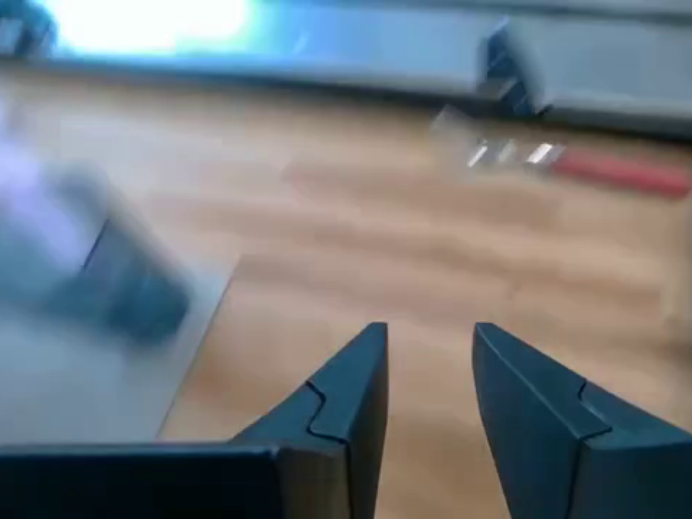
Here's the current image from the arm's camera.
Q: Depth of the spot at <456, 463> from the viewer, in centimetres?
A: 29
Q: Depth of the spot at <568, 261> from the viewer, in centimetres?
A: 33
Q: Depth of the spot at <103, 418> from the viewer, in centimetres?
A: 34
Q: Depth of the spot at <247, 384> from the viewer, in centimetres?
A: 33
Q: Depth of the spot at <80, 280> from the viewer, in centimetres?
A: 26
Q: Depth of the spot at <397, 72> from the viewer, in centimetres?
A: 42
